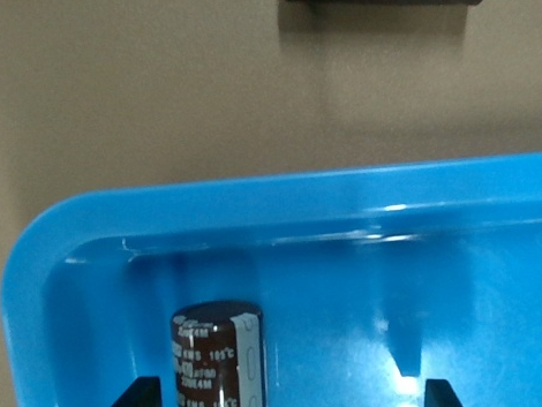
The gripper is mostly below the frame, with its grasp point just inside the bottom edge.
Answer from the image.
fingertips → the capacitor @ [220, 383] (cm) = 4.1
